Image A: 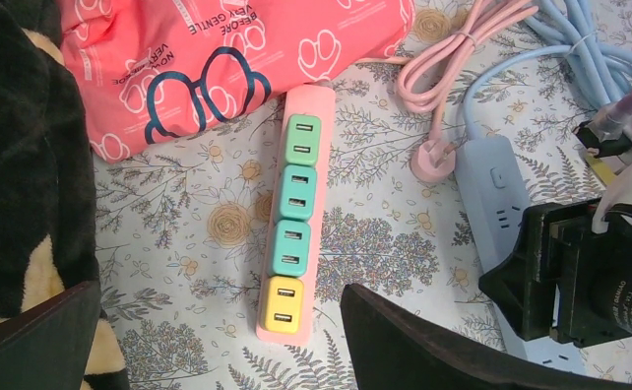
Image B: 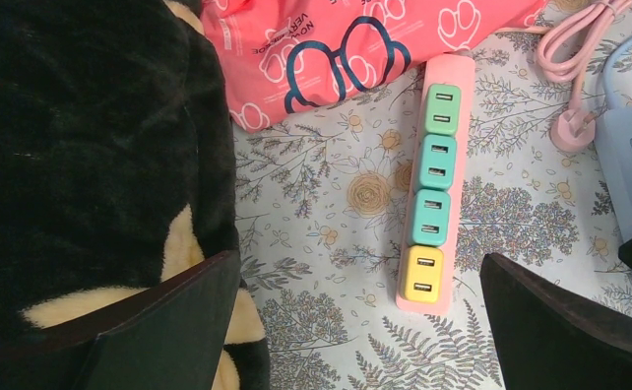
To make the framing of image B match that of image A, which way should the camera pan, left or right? right
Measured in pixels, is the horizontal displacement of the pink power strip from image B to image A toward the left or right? left
